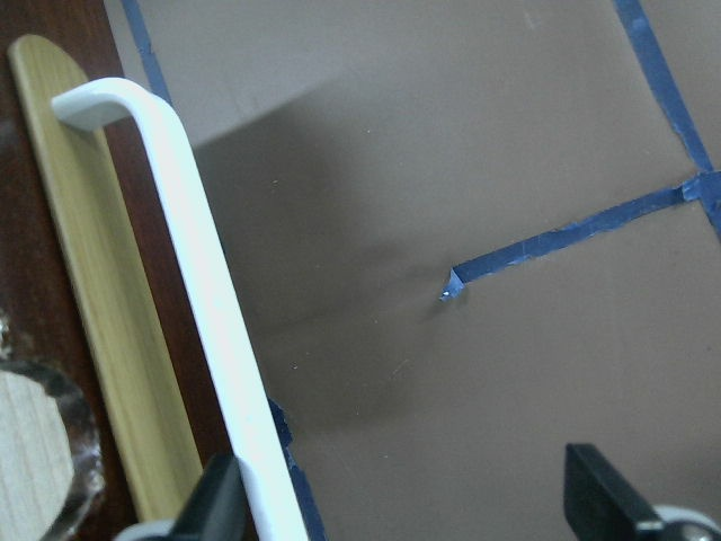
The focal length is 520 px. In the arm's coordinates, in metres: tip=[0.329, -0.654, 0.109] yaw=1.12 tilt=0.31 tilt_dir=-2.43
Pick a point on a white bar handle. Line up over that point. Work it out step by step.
White bar handle: at (193, 283)
Going straight down, the gripper lands at: (447, 391)
Error right in the image ≈ -0.048 m
Error up in the image ≈ 0.056 m
Image right, in the arm's axes = (cos(yaw), sin(yaw)) = (cos(1.12), sin(1.12)) = (0.436, 0.900)
Image up, in the arm's axes = (-sin(yaw), cos(yaw)) = (-0.900, 0.436)
Move = error right · image right + error up · image up = -0.048 · (0.436, 0.900) + 0.056 · (-0.900, 0.436) = (-0.071, -0.019) m
Goal = tip + move = (0.329, -0.654) + (-0.071, -0.019) = (0.258, -0.673) m
Length of the move = √((-0.071)² + (-0.019)²) = 0.073 m
Lined up already (within 0.02 m)? 0.073 ≥ 0.02, so no
